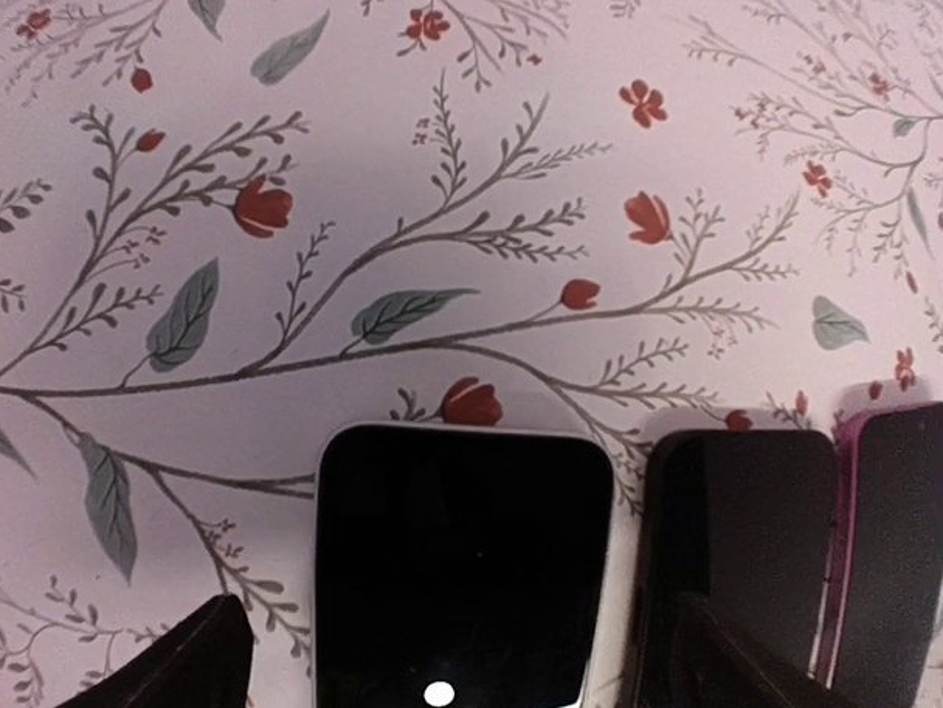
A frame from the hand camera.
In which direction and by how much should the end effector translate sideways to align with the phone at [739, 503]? right by 78mm
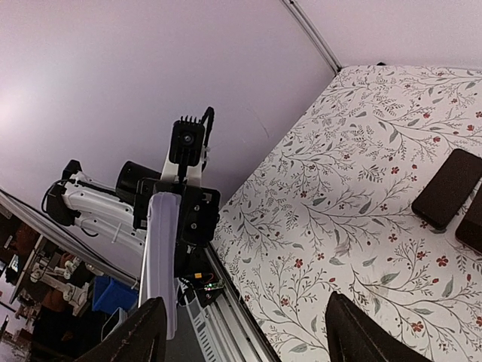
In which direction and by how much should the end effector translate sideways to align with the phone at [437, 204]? right by 298mm
